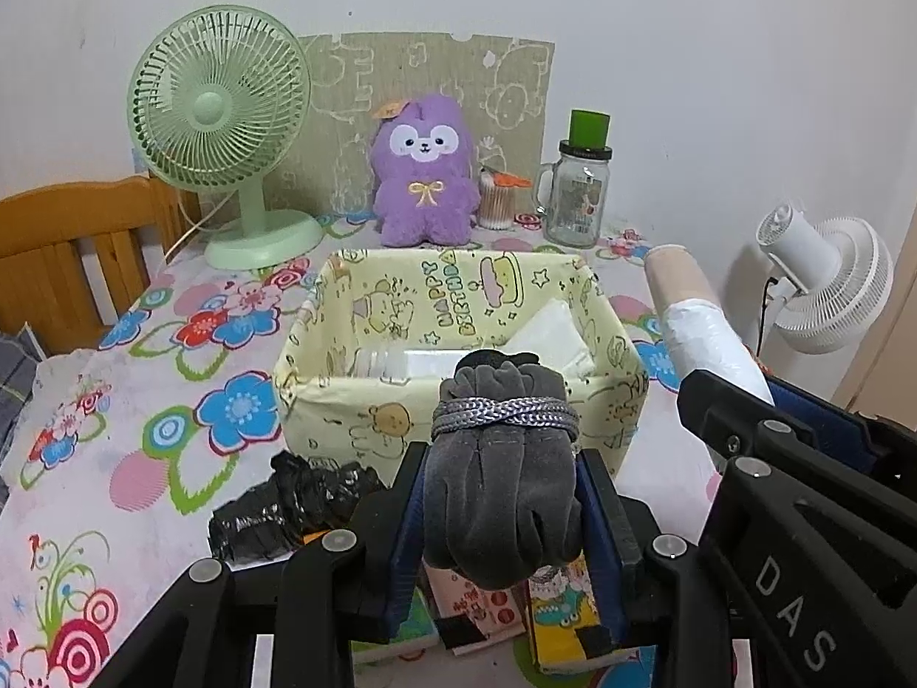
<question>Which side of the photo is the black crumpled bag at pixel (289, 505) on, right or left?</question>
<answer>Left.</answer>
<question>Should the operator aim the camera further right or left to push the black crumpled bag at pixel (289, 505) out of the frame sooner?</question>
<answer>Right.</answer>
